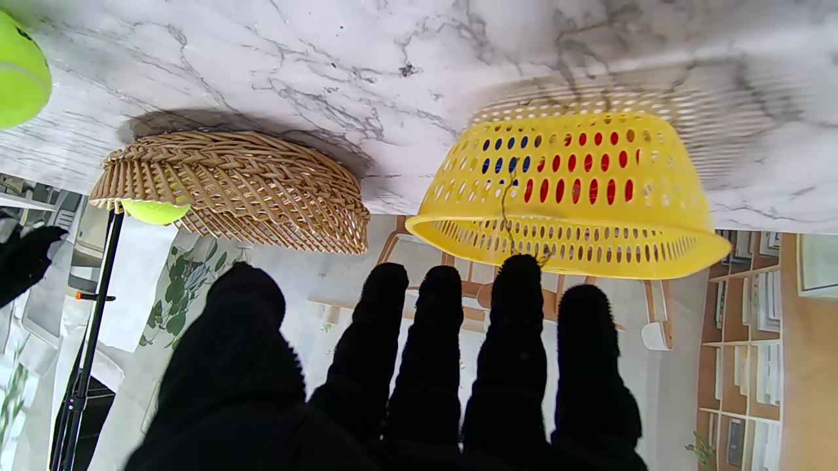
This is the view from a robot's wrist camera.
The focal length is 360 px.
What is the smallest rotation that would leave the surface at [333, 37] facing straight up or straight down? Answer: 0°
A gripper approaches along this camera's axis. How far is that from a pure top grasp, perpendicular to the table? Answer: 80°
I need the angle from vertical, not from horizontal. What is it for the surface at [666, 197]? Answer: 20°
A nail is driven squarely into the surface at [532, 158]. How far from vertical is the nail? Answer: 72°
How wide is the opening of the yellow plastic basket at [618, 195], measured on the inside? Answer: 0.165 m
